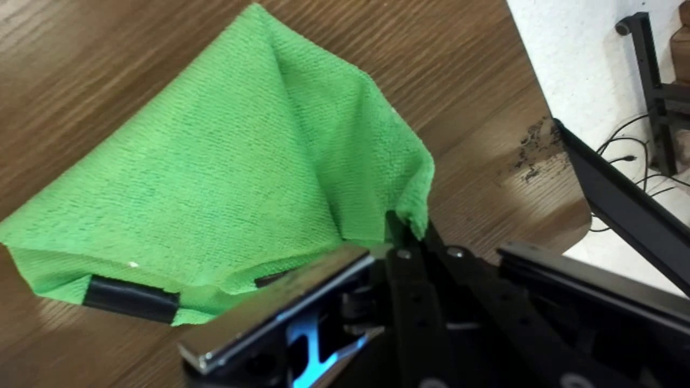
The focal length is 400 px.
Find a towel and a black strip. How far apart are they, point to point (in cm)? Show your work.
Towel: at (215, 178), depth ≈ 21.1 cm
Black strip: at (131, 298), depth ≈ 22.7 cm
Offset in the image plane ≈ 8.7 cm
Depth offset = 22.7 - 21.1 = 1.6 cm
Total distance = √(offset in the image plane² + depth offset²) = √(8.7² + 1.6²) = 8.8 cm
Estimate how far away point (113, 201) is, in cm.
20.0
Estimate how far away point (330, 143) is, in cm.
21.7
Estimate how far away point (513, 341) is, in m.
0.081
